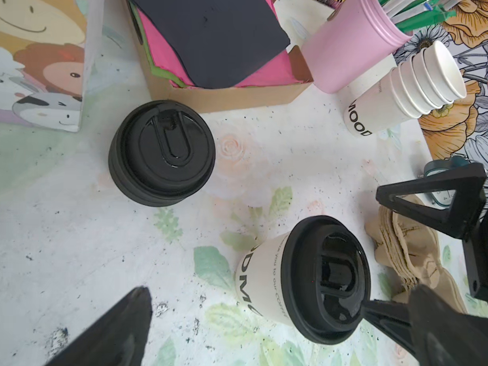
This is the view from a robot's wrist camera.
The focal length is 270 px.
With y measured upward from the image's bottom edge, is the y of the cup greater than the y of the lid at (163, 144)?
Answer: yes
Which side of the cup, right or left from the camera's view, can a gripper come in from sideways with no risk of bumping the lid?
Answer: right
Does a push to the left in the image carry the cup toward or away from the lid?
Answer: toward
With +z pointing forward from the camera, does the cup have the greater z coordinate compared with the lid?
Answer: yes
